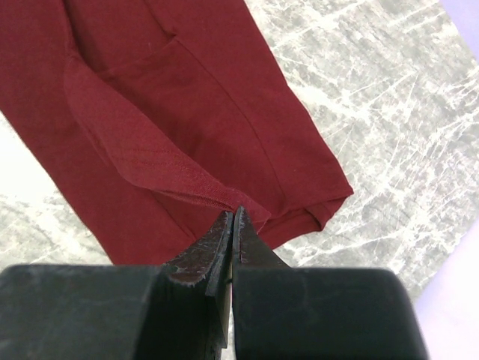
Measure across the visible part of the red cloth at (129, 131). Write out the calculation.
Physical span ≈ 30.5 cm
Edges: (17, 131), (316, 131)
Apparent span = 316 - 17 = 299 px
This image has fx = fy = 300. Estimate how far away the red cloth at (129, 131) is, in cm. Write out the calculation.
Depth = focal length × physical span / apparent span = 300 × 30.5 / 299 = 30.6 cm
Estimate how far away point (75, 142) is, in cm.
28.4
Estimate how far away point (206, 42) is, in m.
0.306
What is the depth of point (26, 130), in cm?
27.2
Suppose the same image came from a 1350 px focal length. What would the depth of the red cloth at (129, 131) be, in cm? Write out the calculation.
Depth = focal length × physical span / apparent span = 1350 × 30.5 / 299 = 137.7 cm
